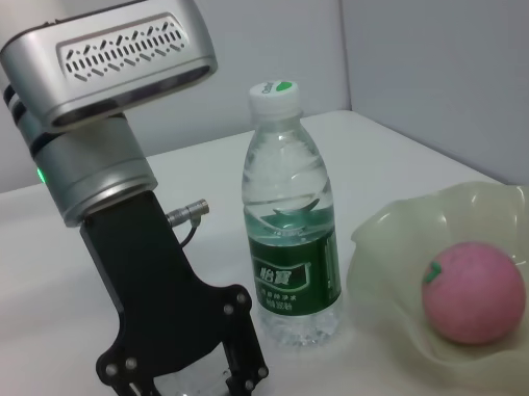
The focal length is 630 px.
The physical width of the bottle at <292, 229> comes out to 2.3 inches.
In this image, the depth of the bottle at <292, 229> is roughly 15.5 inches.
The longest visible dimension of the bottle at <292, 229> is 7.0 inches.
